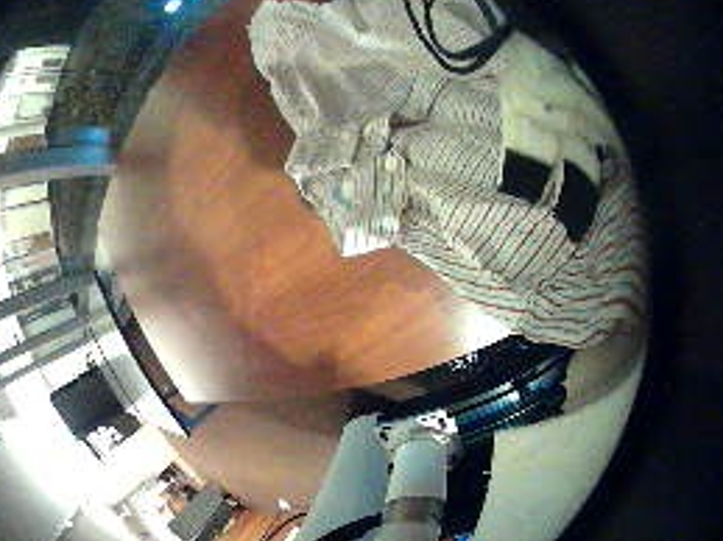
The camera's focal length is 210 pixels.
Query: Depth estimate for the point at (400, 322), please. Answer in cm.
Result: 22.9 cm
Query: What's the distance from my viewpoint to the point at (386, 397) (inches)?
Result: 43.8 in
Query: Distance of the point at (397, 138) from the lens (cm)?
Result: 16.9 cm
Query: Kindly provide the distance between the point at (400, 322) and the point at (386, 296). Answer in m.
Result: 0.032 m
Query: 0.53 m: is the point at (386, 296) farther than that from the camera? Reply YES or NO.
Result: NO
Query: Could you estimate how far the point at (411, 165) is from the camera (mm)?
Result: 175 mm
